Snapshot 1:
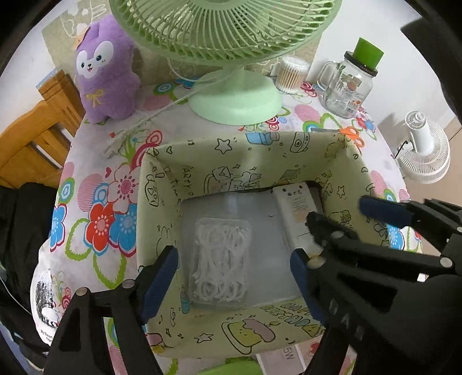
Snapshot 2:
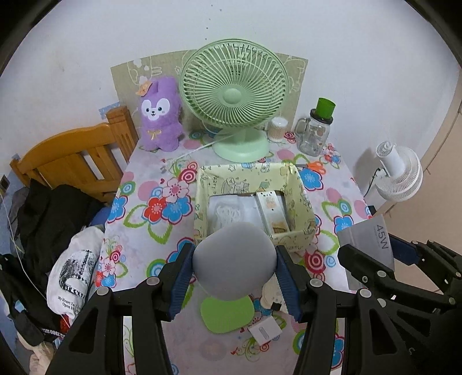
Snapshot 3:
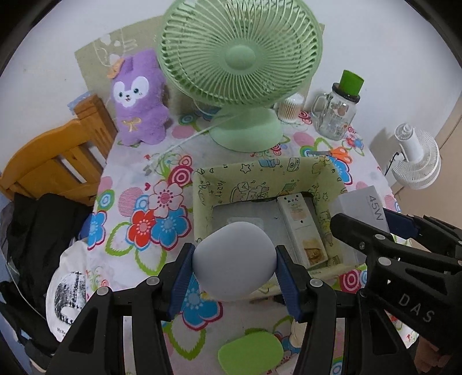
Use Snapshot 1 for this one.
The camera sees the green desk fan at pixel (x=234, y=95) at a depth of 10.1 inches.
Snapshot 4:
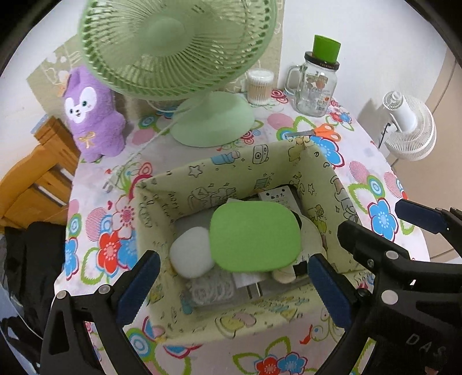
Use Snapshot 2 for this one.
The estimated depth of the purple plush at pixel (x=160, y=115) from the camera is 16.3 inches.
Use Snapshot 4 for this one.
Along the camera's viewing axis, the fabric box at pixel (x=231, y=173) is 7.0 inches out.
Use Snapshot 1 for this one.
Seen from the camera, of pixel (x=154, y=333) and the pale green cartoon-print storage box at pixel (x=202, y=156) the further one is the pale green cartoon-print storage box at pixel (x=202, y=156).
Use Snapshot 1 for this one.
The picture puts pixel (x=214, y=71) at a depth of 11.1 inches.
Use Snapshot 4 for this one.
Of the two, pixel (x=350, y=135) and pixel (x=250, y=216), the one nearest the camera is pixel (x=250, y=216).
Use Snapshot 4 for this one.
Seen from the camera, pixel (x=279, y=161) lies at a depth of 7.2 inches.
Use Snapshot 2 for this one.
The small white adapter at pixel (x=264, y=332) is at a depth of 9.0 inches.
